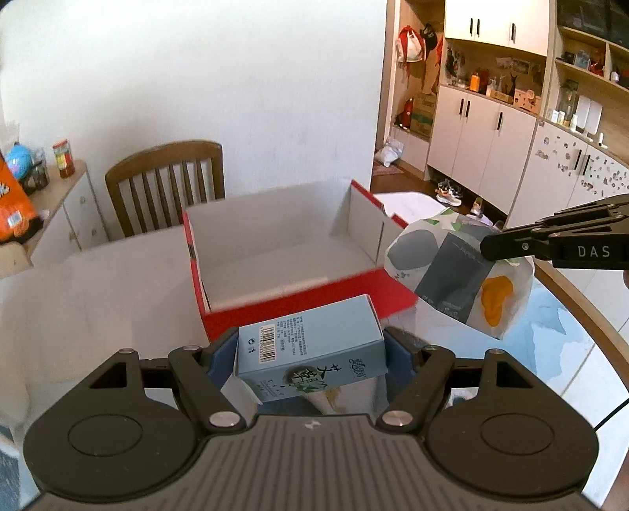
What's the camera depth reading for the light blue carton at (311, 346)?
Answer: 119 mm from the camera.
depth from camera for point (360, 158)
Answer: Maybe 1365 mm.
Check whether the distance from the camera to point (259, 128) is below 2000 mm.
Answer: yes
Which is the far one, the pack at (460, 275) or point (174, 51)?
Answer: Probably point (174, 51).
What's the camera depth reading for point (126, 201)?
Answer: 930 mm, roughly.
